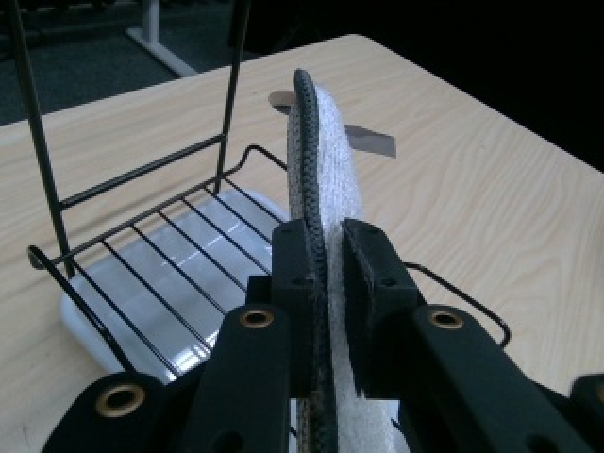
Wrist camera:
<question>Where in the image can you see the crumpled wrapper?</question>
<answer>not in the image</answer>
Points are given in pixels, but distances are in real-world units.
<question>How far from the spot at (16,435) is the spot at (63,402)?</question>
<answer>0.020 m</answer>
<question>Point to a glossy white plastic drip tray, then give the depth in m.</question>
<answer>(136,312), 0.210 m</answer>
